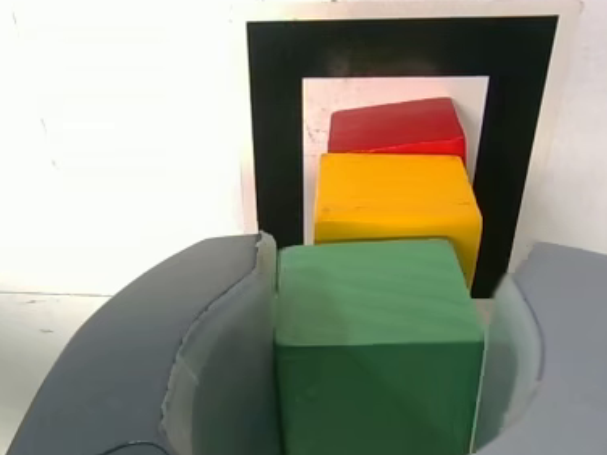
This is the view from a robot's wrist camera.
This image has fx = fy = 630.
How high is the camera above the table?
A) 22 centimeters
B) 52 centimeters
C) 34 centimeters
A
